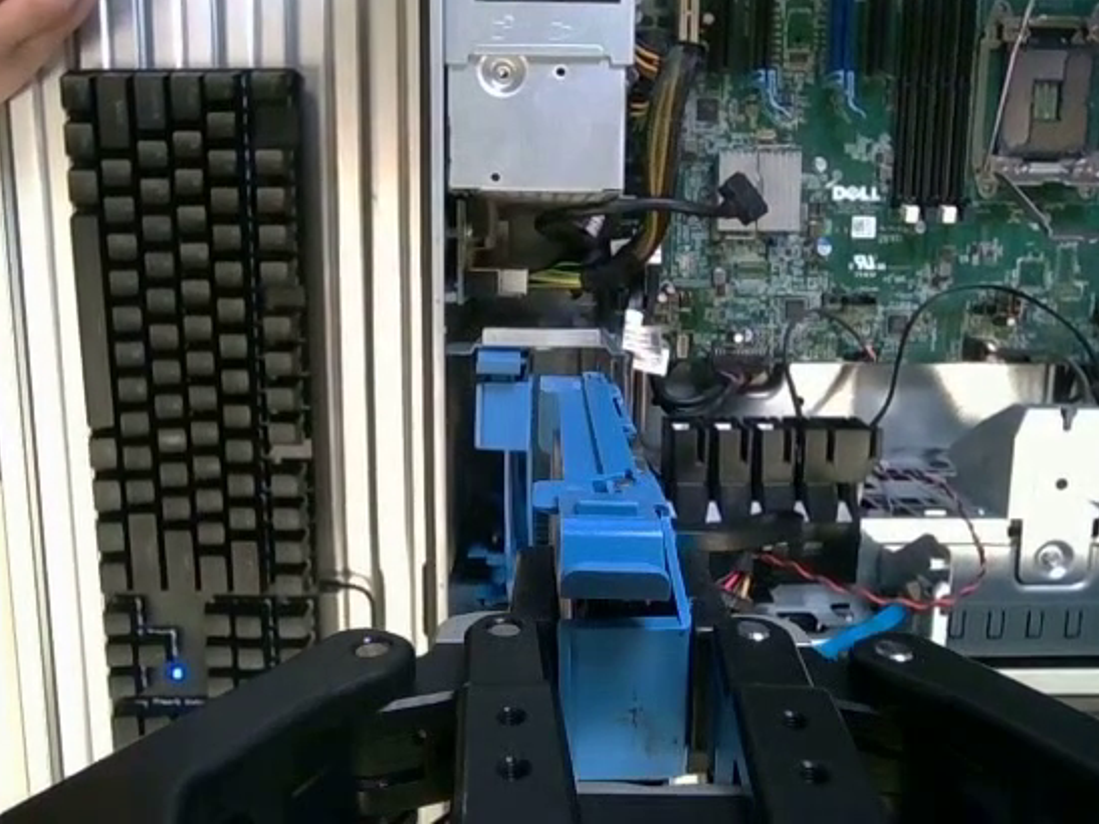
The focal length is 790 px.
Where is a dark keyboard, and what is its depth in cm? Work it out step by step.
Pixel: (183, 159)
Edge pixels: (89, 409), (308, 402)
Apparent span = sqrt((308 - 89)**2 + (409 - 402)**2) = 219 px
Real span ~ 11.9 cm
Depth = focal length * real span / apparent span = 790 * 11.9 / 219 = 42.9 cm
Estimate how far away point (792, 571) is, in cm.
36.7
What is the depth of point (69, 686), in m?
0.484
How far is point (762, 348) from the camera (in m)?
0.443
